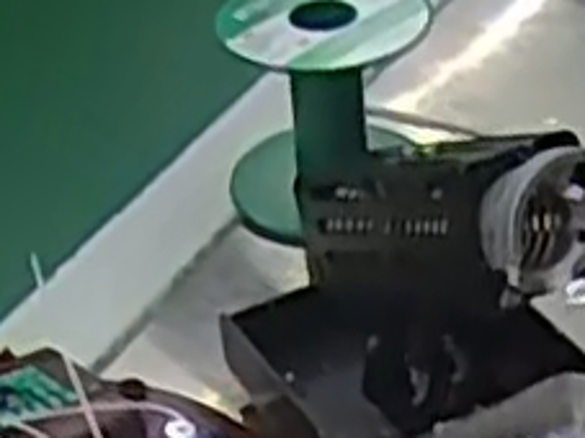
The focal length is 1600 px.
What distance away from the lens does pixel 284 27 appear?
0.514 metres

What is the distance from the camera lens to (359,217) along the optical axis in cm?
39.6

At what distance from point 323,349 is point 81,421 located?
0.082 metres

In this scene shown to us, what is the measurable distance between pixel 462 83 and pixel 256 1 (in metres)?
0.119

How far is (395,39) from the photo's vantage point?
0.506 metres

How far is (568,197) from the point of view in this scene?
0.350 m

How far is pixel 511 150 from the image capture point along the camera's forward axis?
0.346 metres

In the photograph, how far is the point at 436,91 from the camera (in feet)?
2.011

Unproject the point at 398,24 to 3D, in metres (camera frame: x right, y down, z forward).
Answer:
(0.034, -0.063, 0.514)

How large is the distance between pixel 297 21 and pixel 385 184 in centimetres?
14.9

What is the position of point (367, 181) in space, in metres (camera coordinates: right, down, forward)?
(0.018, -0.009, 0.391)

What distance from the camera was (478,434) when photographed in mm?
414

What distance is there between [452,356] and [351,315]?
1.30 inches

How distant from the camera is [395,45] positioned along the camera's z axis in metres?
0.504

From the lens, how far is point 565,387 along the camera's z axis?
0.423 m

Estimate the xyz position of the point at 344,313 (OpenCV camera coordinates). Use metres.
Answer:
(0.014, 0.026, 0.444)

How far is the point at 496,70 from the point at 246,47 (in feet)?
0.508
